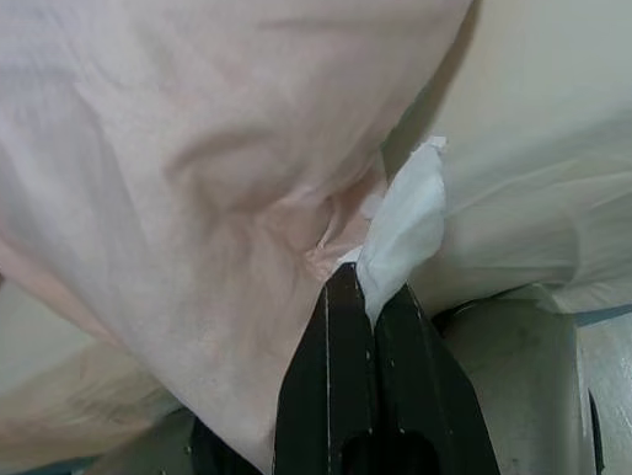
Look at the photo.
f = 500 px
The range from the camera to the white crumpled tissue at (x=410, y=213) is 3.3 inches.
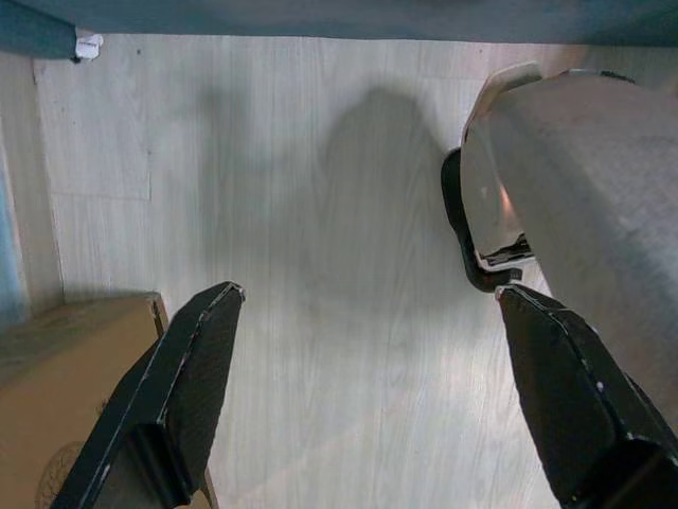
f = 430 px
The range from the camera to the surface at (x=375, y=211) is 23.3 inches.
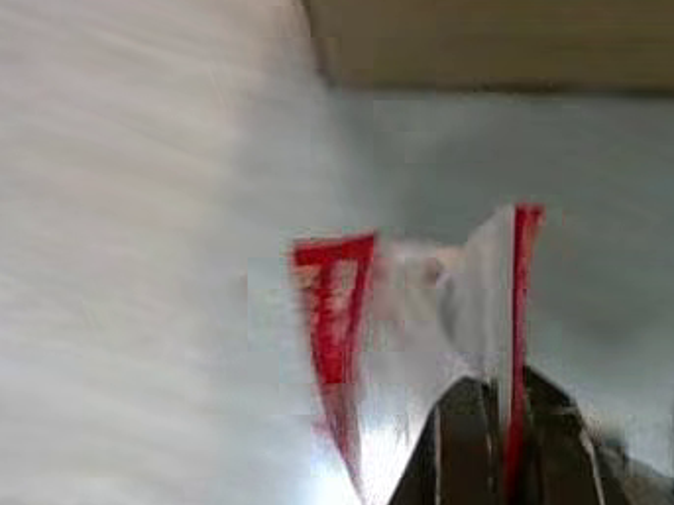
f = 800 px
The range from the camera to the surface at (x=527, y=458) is 3.2 inches.
